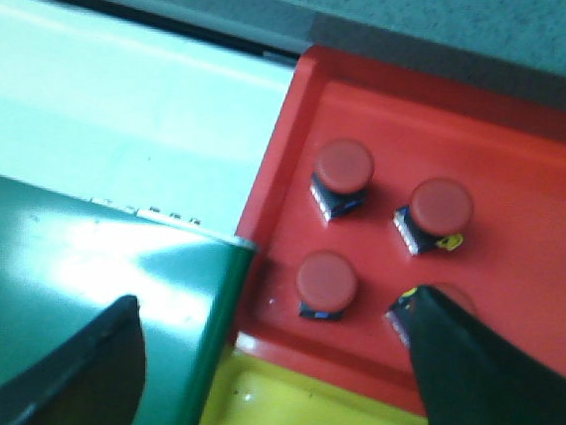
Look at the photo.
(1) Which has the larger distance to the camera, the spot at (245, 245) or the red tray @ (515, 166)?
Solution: My answer is the red tray @ (515, 166).
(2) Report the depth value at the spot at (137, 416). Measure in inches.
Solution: Estimated at 11.1 in.
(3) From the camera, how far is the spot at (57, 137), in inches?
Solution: 15.7 in, roughly.
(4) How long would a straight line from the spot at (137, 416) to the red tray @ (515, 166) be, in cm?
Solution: approx 32.2 cm
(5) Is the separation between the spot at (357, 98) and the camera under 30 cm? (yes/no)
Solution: No
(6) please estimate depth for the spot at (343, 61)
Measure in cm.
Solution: Roughly 37.8 cm.
